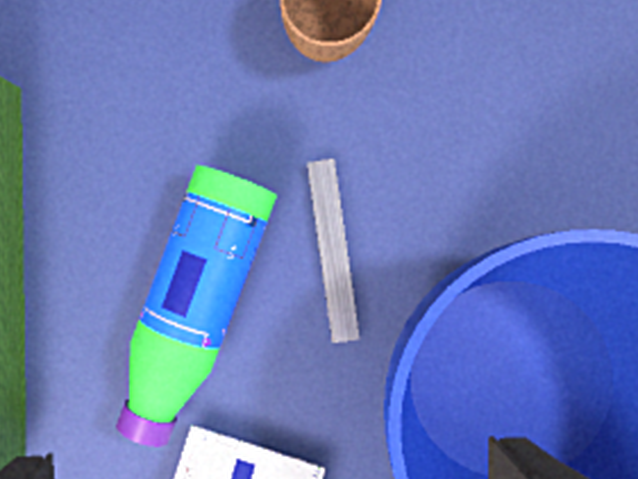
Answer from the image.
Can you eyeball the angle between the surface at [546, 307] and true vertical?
90 deg
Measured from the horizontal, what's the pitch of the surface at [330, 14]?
0 deg
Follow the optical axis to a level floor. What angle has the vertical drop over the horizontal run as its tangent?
88 deg
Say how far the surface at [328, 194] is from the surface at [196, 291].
0.094 m
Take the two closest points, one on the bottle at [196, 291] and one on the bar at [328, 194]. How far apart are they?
0.022 m
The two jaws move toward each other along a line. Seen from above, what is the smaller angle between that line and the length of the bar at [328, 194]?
84 deg
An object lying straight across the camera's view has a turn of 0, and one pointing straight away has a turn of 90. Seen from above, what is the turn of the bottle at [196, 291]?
69 deg
